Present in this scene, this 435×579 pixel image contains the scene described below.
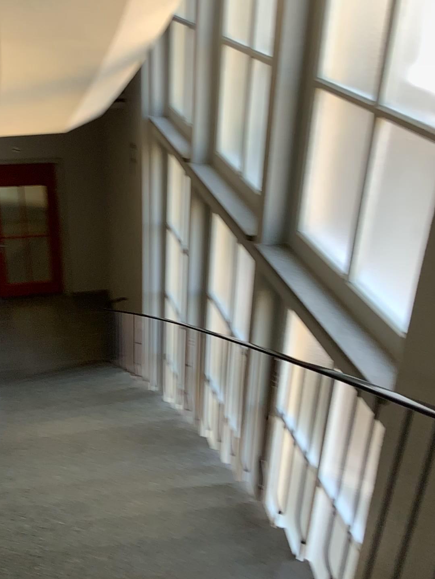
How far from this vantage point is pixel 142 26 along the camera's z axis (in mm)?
4116

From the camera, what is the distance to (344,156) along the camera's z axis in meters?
3.30

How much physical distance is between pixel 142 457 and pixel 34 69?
2916 millimetres

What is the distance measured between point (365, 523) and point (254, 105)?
2241 mm

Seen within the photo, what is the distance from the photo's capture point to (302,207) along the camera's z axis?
12.1 ft

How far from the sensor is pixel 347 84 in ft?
10.8

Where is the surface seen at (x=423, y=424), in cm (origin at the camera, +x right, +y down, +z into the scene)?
(76, 50, 238)

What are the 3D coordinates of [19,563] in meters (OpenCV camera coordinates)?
(-0.81, 1.12, 2.62)

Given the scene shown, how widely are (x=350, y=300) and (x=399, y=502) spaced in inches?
40.6

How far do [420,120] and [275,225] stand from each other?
1.45m

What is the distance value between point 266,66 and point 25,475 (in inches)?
105

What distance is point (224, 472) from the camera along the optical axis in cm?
385

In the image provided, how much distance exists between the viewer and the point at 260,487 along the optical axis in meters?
3.59

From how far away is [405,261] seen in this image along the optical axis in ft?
8.62

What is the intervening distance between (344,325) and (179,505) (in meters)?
1.25

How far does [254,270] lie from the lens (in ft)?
13.3

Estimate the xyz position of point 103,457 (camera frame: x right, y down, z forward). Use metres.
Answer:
(-0.73, 1.07, 4.08)

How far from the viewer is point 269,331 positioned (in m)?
3.88
